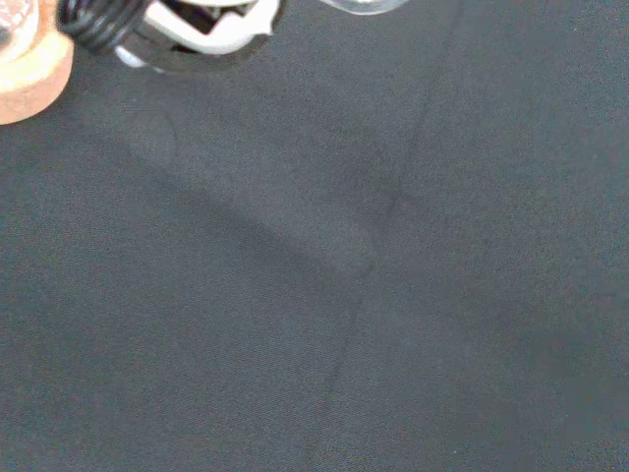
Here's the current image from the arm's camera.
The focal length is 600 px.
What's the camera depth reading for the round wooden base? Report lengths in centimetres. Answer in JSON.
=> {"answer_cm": 25.9}
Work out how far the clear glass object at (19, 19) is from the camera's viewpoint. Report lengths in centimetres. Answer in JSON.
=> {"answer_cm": 25.9}
